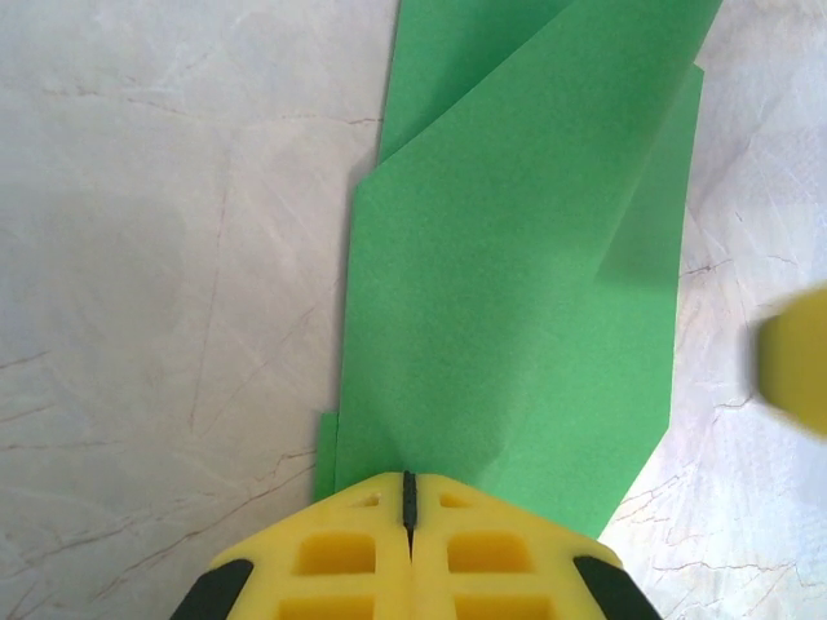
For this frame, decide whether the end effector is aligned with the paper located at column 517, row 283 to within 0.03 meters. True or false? false
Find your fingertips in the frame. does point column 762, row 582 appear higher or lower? Point column 762, row 582 is lower in the frame.
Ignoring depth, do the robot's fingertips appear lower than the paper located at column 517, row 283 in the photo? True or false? True.
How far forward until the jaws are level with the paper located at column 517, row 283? The paper located at column 517, row 283 is 0.8 inches ahead.
